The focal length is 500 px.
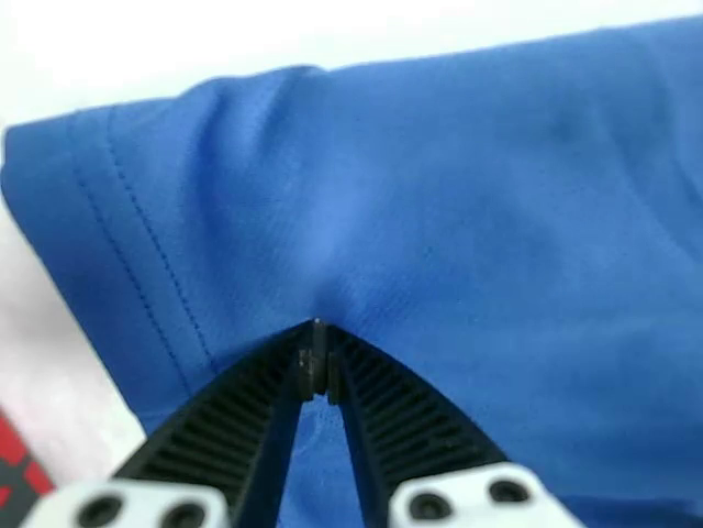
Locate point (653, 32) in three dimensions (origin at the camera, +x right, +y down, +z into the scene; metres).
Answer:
(0.067, -0.048, 0.106)

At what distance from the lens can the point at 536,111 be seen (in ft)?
0.36

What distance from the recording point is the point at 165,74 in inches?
4.13

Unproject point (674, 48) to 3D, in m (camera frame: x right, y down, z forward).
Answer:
(0.071, -0.044, 0.106)

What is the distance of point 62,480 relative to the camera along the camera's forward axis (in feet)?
0.46

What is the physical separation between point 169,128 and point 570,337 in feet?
0.36

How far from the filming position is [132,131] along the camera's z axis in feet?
0.34

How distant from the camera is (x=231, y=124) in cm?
10.3

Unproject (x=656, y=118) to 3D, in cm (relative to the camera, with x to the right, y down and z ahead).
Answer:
(7.0, -3.1, 11.2)

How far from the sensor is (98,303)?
0.374 feet

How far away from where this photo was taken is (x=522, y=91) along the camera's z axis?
107mm

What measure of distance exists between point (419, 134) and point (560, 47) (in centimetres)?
3.4

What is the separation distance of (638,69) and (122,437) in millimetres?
153

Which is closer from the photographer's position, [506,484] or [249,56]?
[506,484]

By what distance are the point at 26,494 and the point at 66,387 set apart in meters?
0.03

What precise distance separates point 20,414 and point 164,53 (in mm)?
97

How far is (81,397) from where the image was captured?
12.9 centimetres

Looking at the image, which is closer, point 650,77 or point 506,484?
point 506,484

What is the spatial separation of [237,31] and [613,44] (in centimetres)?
7.9

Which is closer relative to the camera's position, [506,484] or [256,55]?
[506,484]

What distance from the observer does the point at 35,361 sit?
4.87 inches
